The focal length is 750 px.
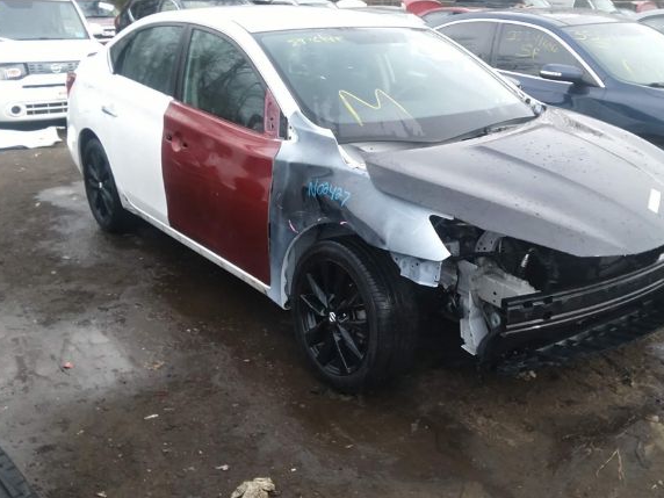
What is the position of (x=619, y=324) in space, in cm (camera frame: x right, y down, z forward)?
(139, 37, 357)

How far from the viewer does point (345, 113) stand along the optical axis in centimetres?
381

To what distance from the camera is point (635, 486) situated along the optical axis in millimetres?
2998

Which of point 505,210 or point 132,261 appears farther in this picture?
point 132,261

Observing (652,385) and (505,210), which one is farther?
(652,385)

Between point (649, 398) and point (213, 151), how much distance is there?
2612 millimetres

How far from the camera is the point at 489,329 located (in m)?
3.19

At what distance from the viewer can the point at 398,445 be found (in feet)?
10.8

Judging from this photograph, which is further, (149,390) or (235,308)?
(235,308)

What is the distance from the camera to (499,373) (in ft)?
10.7

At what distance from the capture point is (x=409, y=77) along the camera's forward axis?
422 centimetres

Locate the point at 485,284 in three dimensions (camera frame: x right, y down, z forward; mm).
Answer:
(662, 155, 3195)

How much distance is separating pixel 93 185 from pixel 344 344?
3.19m

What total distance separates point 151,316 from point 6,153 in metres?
5.25

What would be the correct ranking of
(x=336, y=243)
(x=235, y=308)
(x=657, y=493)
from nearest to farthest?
(x=657, y=493) → (x=336, y=243) → (x=235, y=308)

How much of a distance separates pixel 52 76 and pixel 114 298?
17.8 feet

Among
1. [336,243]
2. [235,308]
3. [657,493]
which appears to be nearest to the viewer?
[657,493]

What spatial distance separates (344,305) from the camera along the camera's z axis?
353cm

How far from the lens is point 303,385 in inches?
150

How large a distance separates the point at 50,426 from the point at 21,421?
0.49 feet

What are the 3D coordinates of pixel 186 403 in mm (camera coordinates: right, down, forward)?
(-695, 738, 3688)

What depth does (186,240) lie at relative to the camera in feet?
15.2

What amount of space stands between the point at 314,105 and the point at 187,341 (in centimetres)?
152
